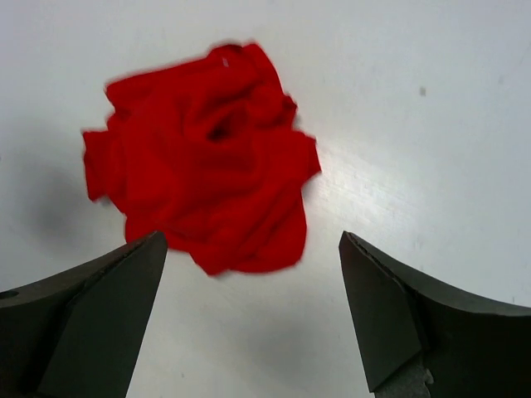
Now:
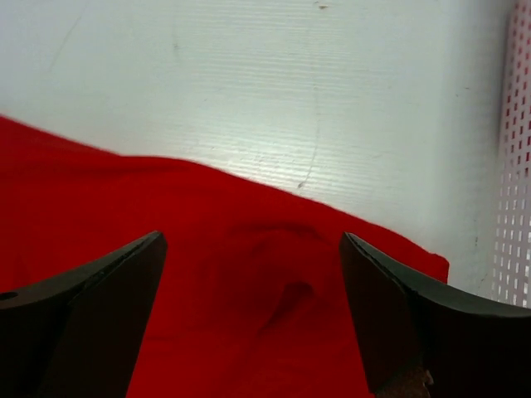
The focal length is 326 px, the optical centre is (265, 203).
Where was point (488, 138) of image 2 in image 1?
out of view
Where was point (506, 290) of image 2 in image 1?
out of view
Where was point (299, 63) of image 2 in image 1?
out of view
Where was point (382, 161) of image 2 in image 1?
out of view
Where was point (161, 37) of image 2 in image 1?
out of view
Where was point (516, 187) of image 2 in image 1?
out of view
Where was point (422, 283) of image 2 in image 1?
on the gripper
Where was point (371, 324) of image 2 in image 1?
on the gripper
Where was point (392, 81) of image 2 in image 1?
out of view
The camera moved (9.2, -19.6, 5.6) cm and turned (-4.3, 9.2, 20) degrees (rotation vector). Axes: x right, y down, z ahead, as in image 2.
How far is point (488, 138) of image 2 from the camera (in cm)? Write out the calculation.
In image 1: out of view, so can't triangulate
Depth by eye: about 26.9 cm
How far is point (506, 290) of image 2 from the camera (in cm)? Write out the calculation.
In image 1: out of view, so can't triangulate
Depth by eye: about 24.5 cm
